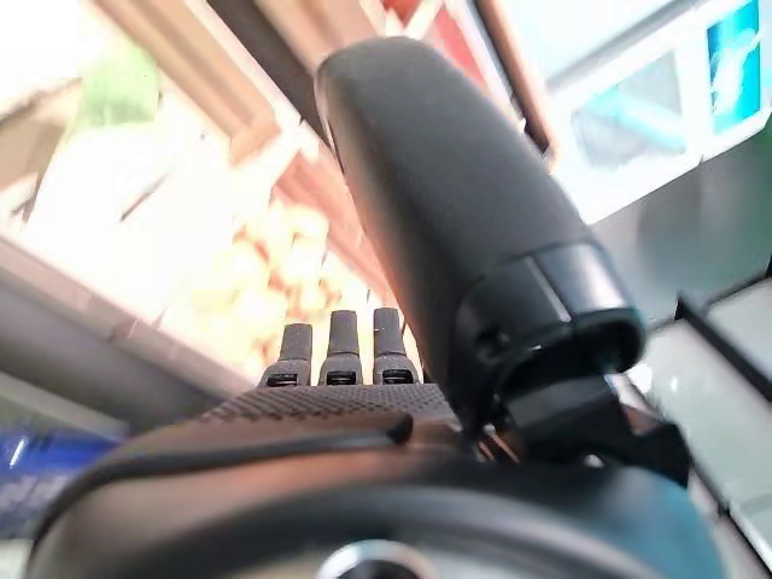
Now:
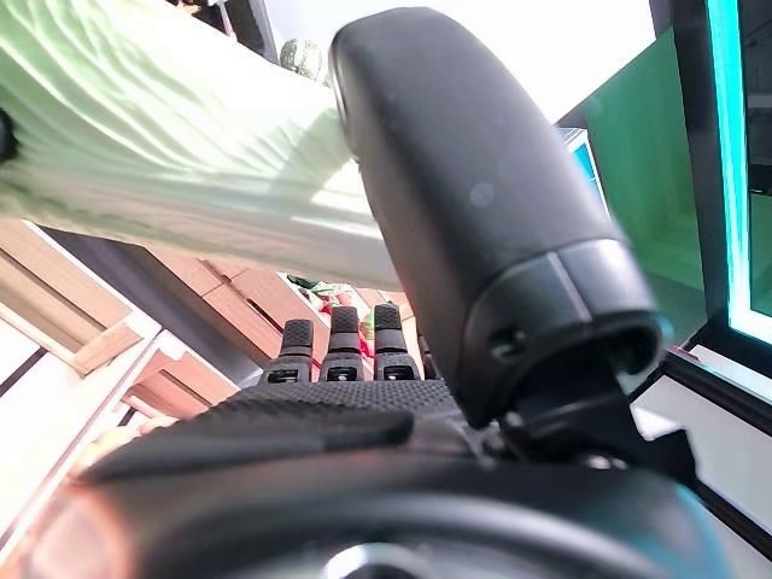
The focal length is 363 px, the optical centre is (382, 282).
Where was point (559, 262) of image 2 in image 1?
moved
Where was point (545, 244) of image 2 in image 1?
moved
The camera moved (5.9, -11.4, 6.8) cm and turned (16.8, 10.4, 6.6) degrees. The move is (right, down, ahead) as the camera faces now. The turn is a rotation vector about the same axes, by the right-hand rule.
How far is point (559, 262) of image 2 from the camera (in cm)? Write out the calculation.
Same point in image 1: it moved, so can't triangulate
Estimated depth: about 4.8 cm
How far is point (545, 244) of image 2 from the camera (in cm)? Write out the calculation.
Same point in image 1: it moved, so can't triangulate
Estimated depth: about 4.9 cm
